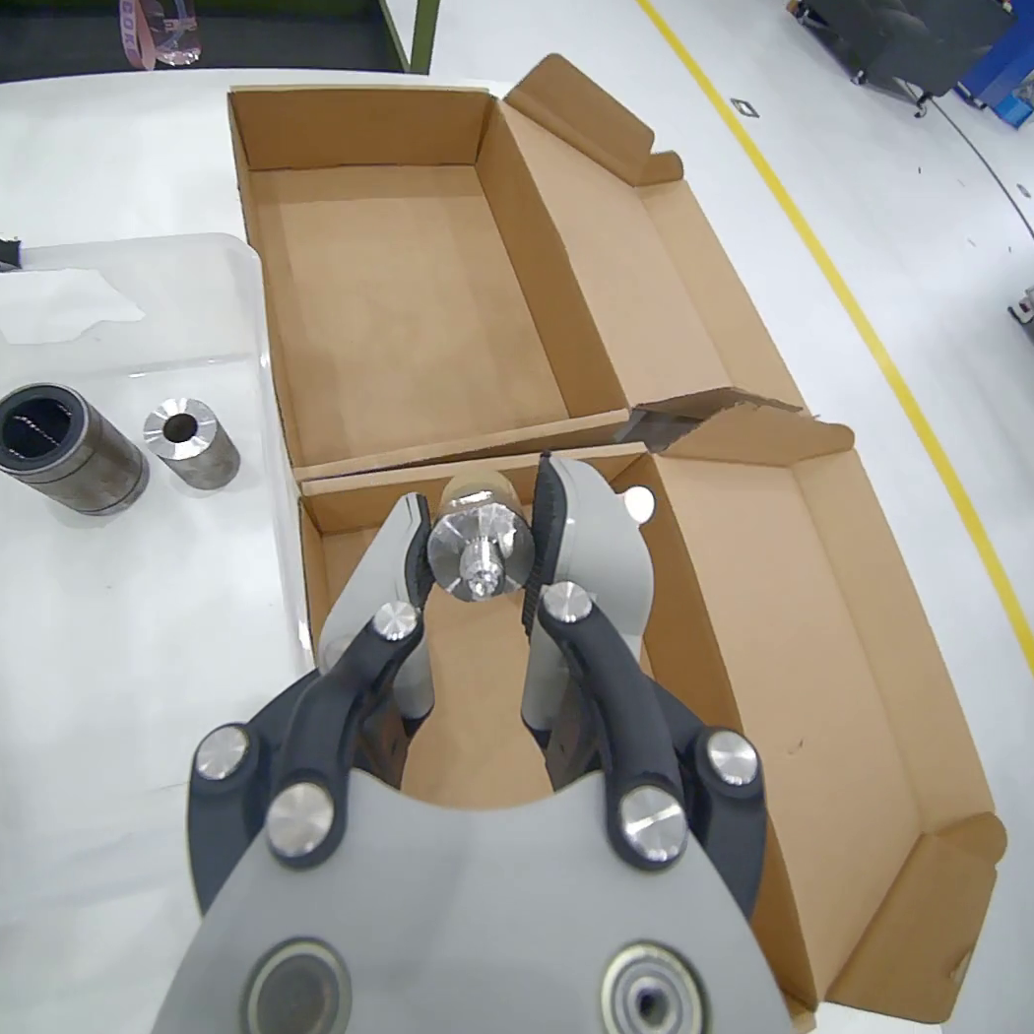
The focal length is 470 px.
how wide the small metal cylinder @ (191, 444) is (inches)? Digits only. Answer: 1.5
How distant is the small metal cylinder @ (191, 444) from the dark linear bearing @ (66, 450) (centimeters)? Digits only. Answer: 5.5
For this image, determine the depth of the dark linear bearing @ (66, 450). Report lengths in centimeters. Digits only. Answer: 22.3
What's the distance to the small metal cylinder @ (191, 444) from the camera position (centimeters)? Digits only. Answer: 25.7
